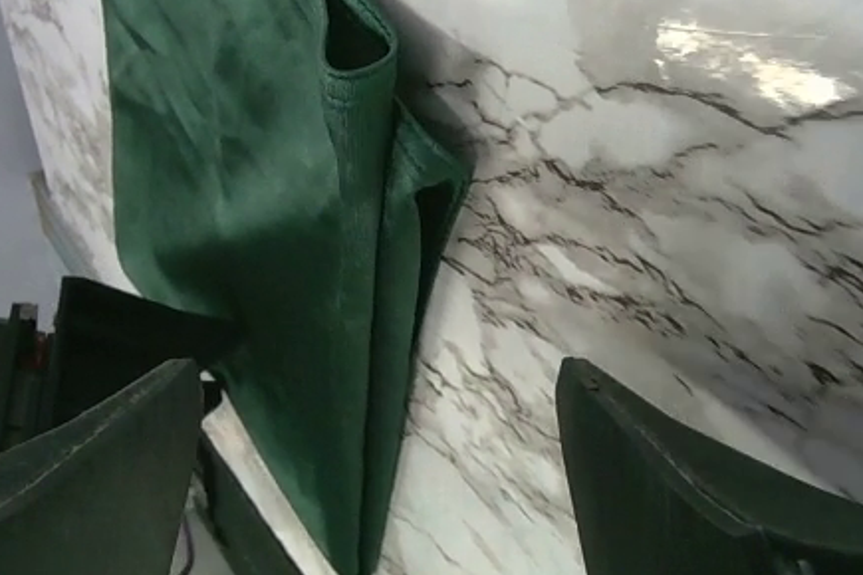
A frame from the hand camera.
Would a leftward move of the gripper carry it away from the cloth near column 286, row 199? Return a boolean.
False
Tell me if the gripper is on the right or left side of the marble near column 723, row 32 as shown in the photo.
left
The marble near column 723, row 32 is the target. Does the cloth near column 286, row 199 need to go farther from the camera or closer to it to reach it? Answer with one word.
closer
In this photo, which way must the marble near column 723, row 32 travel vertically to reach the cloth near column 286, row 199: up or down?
down
